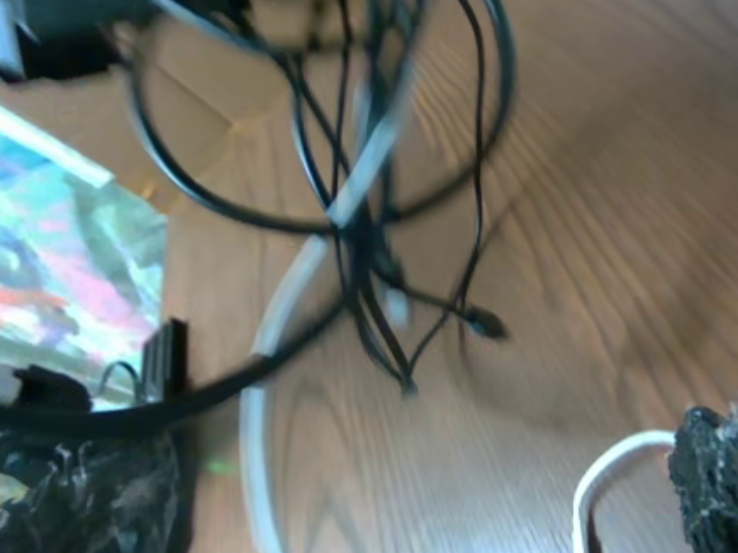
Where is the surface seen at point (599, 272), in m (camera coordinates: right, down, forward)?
(0.147, -0.003, 0.340)

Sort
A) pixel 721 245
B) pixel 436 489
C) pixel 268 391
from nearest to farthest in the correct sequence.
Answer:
1. pixel 721 245
2. pixel 436 489
3. pixel 268 391

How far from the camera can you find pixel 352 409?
0.44 m

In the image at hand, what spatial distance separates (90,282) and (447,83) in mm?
836

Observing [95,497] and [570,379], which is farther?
[570,379]

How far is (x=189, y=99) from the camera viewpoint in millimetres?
927

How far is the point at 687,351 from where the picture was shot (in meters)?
0.28

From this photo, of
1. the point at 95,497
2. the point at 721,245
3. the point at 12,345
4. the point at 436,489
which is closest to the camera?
the point at 95,497

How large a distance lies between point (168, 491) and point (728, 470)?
8.8 centimetres

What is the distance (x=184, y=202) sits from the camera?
0.97 metres

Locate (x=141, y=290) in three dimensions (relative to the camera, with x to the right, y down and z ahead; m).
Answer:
(-0.450, 0.029, 1.127)

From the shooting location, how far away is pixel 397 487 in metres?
0.37

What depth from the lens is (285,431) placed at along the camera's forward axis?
479 millimetres

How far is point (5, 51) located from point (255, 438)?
14.94 inches

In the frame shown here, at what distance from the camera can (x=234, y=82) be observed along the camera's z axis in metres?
0.92

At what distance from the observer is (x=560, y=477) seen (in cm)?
29.6

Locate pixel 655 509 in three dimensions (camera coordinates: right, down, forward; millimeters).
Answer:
(139, 113, 256)

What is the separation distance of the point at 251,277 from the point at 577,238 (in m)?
0.41

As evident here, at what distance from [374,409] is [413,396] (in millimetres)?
37

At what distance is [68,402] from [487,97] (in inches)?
18.62

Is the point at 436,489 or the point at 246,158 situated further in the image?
the point at 246,158

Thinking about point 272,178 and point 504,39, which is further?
point 272,178

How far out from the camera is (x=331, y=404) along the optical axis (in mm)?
456
